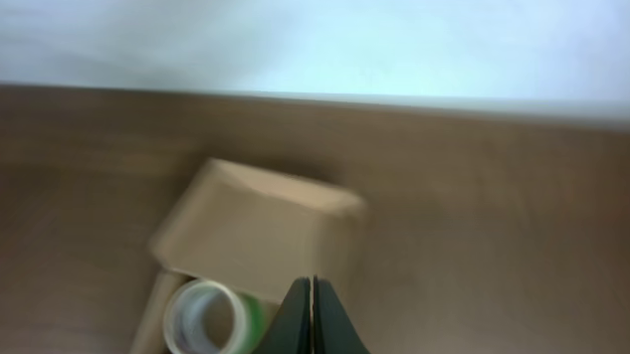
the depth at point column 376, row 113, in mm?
Around 494 mm.
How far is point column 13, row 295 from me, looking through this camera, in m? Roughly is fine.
0.47 m or so.
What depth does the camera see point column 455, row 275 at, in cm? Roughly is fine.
It's 42 cm away.
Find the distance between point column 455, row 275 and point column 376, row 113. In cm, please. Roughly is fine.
25 cm or so.
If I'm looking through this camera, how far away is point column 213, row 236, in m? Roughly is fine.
0.39 m from the camera.
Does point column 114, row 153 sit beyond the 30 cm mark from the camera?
yes
